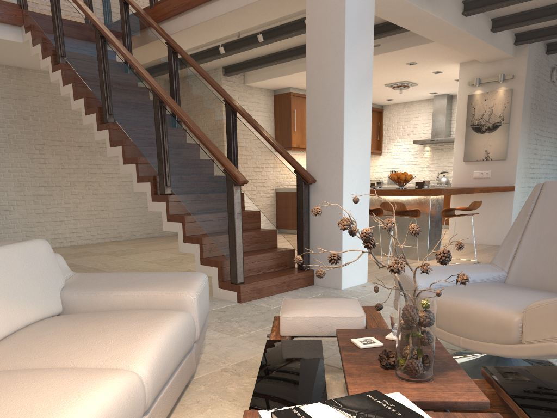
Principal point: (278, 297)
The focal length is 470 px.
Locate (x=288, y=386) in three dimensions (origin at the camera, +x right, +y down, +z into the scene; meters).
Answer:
(0.04, 0.31, 1.65)

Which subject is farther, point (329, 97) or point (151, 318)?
point (329, 97)

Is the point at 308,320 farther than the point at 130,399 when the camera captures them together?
Yes

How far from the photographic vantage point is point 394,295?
14.2 feet

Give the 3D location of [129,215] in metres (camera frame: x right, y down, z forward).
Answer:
(-2.88, -1.59, 9.19)

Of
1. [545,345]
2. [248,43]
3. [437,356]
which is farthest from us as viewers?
[248,43]

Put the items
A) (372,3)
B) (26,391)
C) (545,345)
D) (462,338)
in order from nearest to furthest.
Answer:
(26,391), (545,345), (462,338), (372,3)

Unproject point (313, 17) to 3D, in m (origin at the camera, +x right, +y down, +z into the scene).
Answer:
(0.32, -2.52, 4.27)

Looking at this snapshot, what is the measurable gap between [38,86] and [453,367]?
27.6ft

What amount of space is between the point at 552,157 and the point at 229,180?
7.07 metres

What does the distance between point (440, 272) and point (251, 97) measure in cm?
735

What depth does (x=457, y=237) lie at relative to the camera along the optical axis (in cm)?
797

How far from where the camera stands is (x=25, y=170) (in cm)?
773

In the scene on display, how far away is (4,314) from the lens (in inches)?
77.8

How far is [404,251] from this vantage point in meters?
6.38

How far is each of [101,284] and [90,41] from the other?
3917mm

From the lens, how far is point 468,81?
24.1ft

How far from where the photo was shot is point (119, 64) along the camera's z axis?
4.84 m

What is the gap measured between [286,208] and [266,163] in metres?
0.52

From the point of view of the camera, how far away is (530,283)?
2709mm

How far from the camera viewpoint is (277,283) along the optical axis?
4.43m

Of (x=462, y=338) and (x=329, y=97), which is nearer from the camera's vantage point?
(x=462, y=338)

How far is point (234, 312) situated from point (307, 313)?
1687mm
